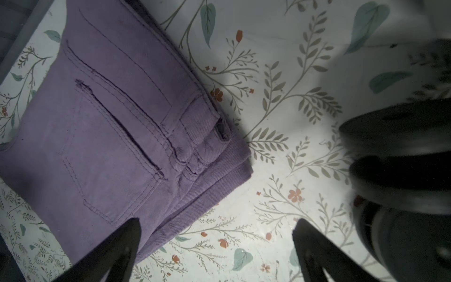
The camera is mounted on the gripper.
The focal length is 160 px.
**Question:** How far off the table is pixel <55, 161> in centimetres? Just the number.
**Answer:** 2.4

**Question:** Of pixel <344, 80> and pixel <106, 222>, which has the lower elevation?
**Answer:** pixel <344, 80>

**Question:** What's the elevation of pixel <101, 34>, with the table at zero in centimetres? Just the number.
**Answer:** 2.3

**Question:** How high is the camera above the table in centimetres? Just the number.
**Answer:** 14.8

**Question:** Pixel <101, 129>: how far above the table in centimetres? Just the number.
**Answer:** 2.3

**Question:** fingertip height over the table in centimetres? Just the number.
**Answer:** 7.1

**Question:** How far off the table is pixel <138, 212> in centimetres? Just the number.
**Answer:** 2.2

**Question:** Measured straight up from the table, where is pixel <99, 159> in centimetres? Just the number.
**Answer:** 2.3

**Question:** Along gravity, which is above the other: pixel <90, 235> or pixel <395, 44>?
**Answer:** pixel <90, 235>

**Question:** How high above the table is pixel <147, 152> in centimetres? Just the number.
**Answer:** 1.9

